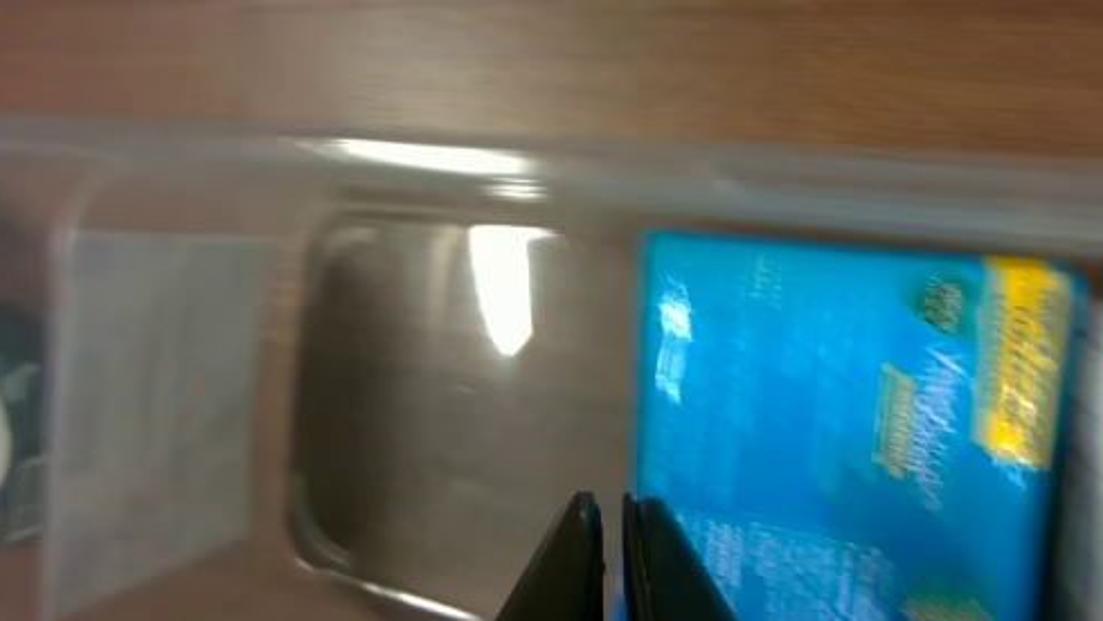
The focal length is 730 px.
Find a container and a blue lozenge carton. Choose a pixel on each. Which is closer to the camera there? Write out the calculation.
Container: at (334, 304), depth ≈ 22.0 cm
Blue lozenge carton: at (854, 370), depth ≈ 13.8 cm
Compare the depths: 13.8 < 22.0
Answer: blue lozenge carton
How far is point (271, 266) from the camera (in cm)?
22.8
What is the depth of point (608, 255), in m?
0.193
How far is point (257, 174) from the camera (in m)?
0.230
